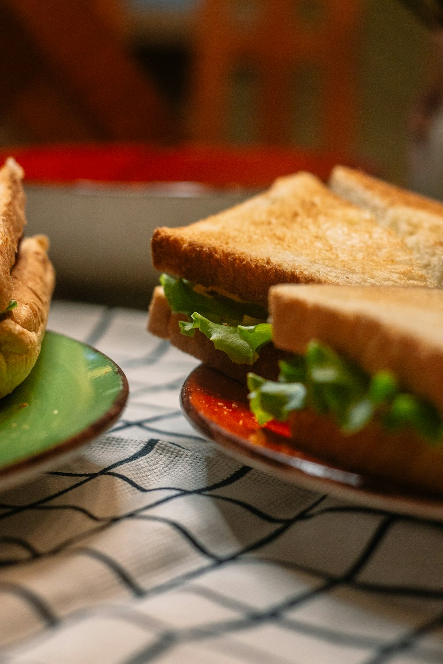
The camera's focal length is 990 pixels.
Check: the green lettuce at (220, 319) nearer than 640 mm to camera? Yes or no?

Yes

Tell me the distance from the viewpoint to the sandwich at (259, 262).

~39.5 cm

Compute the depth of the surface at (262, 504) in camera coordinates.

~34.0 cm

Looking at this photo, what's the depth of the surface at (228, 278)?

~40.1 cm

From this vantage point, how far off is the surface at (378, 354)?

~30.7 cm

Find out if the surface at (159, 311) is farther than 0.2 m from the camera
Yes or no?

Yes

